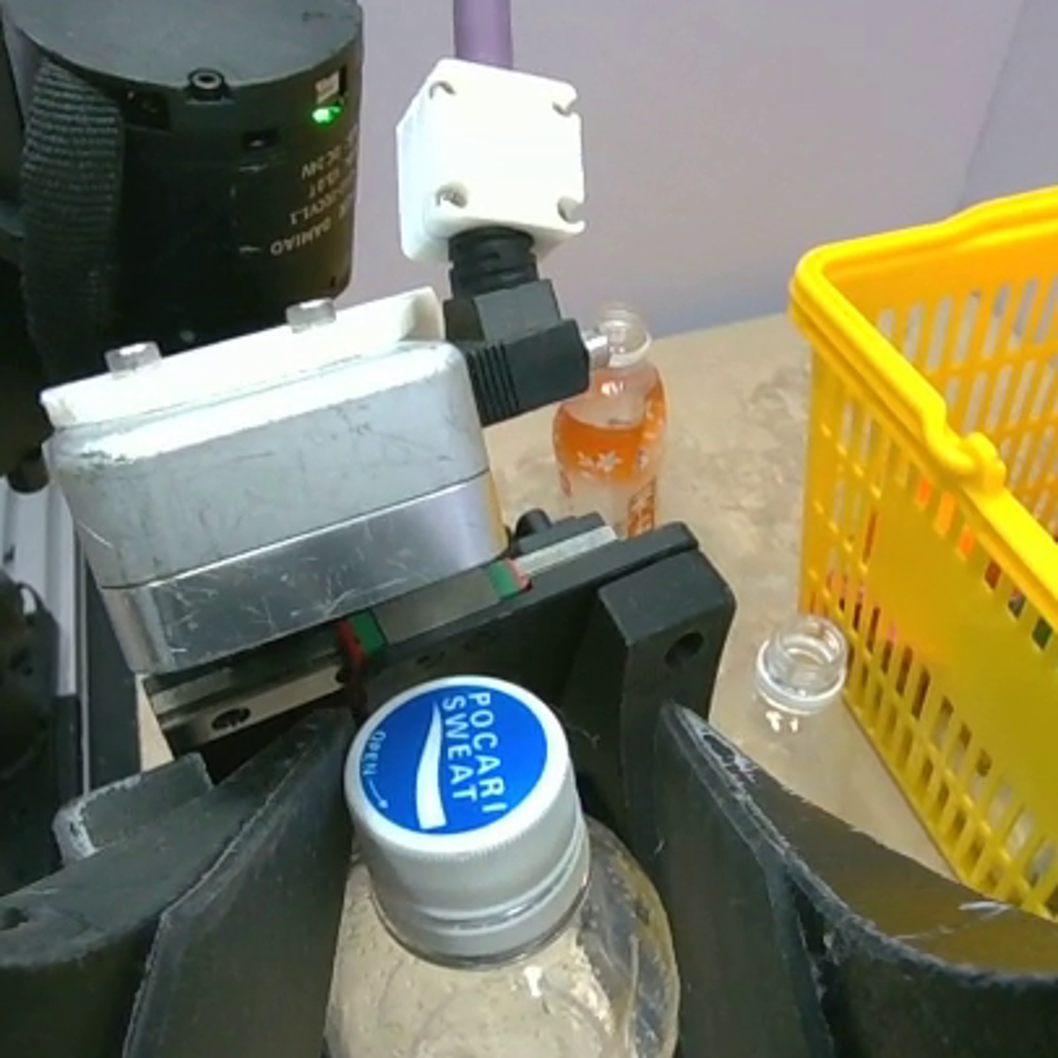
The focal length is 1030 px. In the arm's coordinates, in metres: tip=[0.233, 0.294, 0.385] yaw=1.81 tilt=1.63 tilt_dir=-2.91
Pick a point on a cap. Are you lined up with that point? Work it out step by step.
Cap: pixel (465, 798)
Going straight down, the gripper lands at: (501, 728)
Error right in the image ≈ -0.003 m
Error up in the image ≈ -0.021 m
Image right, in the arm's axes = (cos(yaw), sin(yaw)) = (cos(1.81), sin(1.81)) = (-0.237, 0.972)
Image up, in the arm's axes = (-sin(yaw), cos(yaw)) = (-0.972, -0.237)
Move = error right * image right + error up * image up = -0.003 * (-0.237, 0.972) + (-0.021) * (-0.972, -0.237) = (0.021, 0.002) m
Goal = tip + move = (0.233, 0.294) + (0.021, 0.002) = (0.254, 0.296) m
Distance to move = sqrt(0.021^2 + 0.002^2) = 0.021 m
Lined up (within 0.02 m)? 0.021 >= 0.02, so no
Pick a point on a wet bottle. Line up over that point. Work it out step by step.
Wet bottle: pixel (504, 973)
Going straight down, the gripper lands at: (501, 728)
Error right in the image ≈ 0.000 m
Error up in the image ≈ -0.032 m
Image right, in the arm's axes = (cos(yaw), sin(yaw)) = (cos(1.81), sin(1.81)) = (-0.237, 0.972)
Image up, in the arm's axes = (-sin(yaw), cos(yaw)) = (-0.972, -0.237)
Move = error right * image right + error up * image up = 0.000 * (-0.237, 0.972) + (-0.032) * (-0.972, -0.237) = (0.031, 0.008) m
Goal = tip + move = (0.233, 0.294) + (0.031, 0.008) = (0.264, 0.302) m
Distance to move = sqrt(0.031^2 + 0.008^2) = 0.032 m
Lined up before moving (within 0.02 m)? 0.032 >= 0.02, so no
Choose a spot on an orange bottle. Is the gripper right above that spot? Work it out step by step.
Orange bottle: pixel (608, 431)
Going straight down, the gripper lands at: (501, 728)
Error right in the image ≈ 0.039 m
Error up in the image ≈ 0.305 m
Image right, in the arm's axes = (cos(yaw), sin(yaw)) = (cos(1.81), sin(1.81)) = (-0.237, 0.972)
Image up, in the arm's axes = (-sin(yaw), cos(yaw)) = (-0.972, -0.237)
Move = error right * image right + error up * image up = 0.039 * (-0.237, 0.972) + 0.305 * (-0.972, -0.237) = (-0.306, -0.034) m
Goal = tip + move = (0.233, 0.294) + (-0.306, -0.034) = (-0.073, 0.260) m
Distance to move = sqrt((-0.306)^2 + (-0.034)^2) = 0.308 m
Lined up (within 0.02 m)? 0.308 >= 0.02, so no
